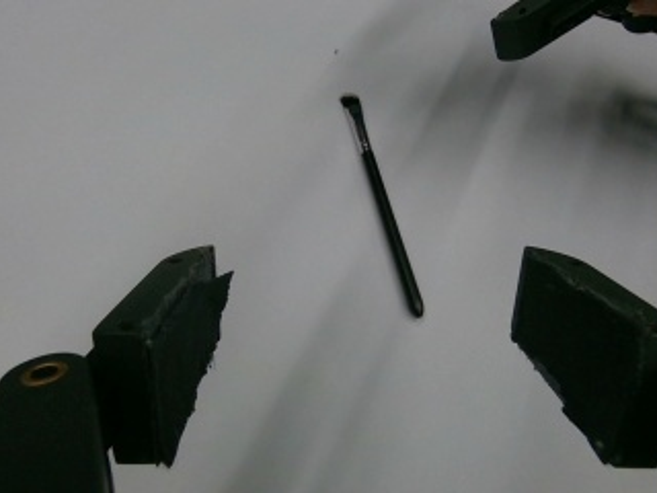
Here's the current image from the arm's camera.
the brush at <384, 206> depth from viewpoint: 25cm.
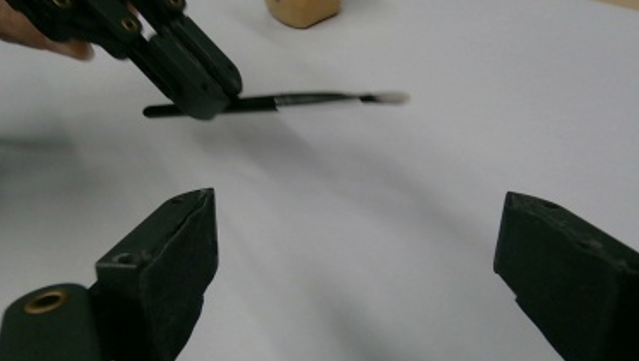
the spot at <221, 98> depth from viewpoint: 16cm.
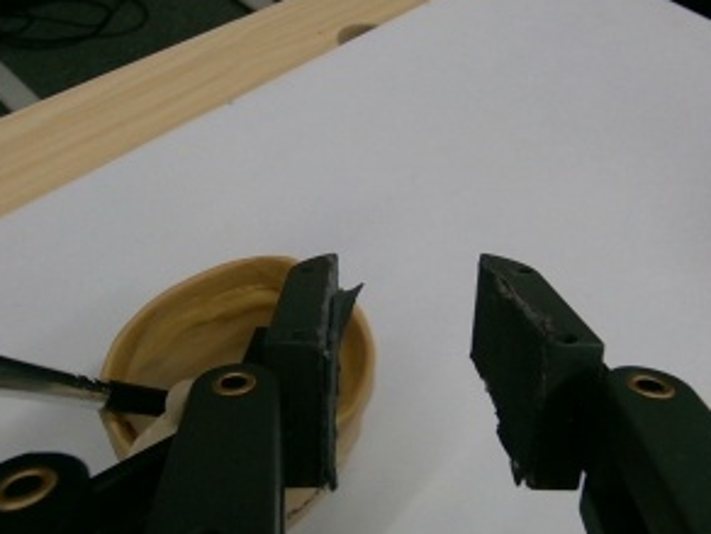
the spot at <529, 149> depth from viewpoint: 34cm.
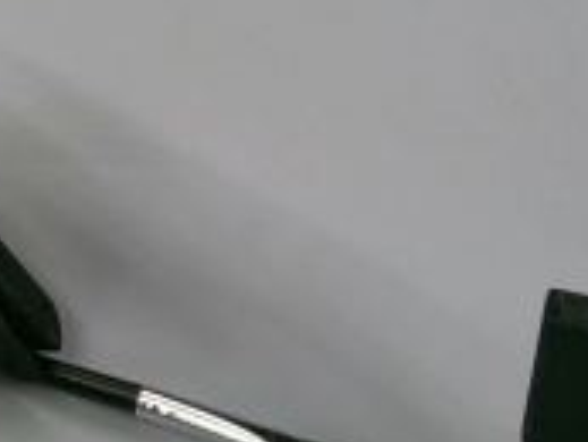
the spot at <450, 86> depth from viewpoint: 29cm.
